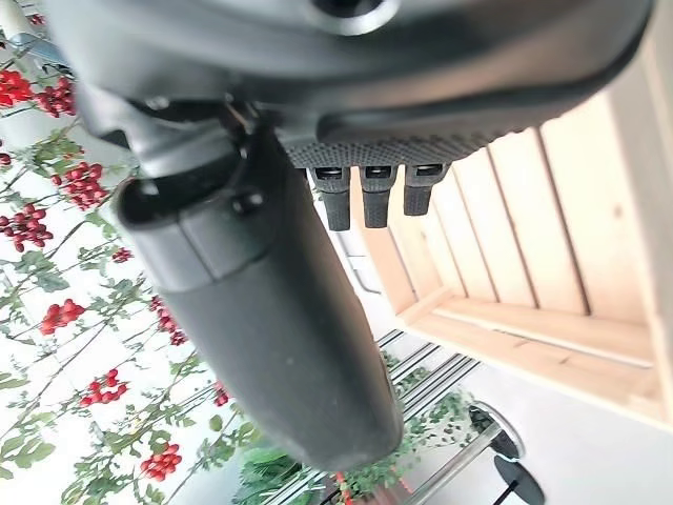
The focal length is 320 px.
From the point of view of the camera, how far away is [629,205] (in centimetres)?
21.1

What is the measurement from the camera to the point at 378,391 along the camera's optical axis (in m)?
0.073

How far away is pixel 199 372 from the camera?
0.972 metres

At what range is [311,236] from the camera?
6.0 cm

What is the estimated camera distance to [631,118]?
0.679ft

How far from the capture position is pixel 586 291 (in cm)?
36.8

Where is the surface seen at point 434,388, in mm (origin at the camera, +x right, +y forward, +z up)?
(362, 1103, -449)

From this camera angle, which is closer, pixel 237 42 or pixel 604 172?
pixel 237 42

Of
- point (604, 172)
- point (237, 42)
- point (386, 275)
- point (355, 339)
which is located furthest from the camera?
point (386, 275)

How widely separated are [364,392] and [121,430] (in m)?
1.097

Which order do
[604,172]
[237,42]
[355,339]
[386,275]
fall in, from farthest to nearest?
[386,275] > [604,172] > [355,339] > [237,42]

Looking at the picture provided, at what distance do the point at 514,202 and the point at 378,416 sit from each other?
40.1 centimetres

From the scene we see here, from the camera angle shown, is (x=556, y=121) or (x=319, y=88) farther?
(x=556, y=121)

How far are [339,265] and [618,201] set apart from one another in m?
0.371

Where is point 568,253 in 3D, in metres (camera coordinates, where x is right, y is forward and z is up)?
(0.276, 0.365, 0.009)

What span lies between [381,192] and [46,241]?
1009 mm

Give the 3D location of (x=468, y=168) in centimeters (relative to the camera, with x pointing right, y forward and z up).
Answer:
(18.4, 42.3, 12.4)

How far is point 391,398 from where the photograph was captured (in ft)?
0.261

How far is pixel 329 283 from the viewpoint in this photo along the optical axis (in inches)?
2.45

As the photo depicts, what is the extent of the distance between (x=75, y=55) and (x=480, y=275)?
531mm

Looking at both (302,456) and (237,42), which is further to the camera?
(302,456)

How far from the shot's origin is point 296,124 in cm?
5.5

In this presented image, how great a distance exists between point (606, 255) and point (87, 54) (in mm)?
437
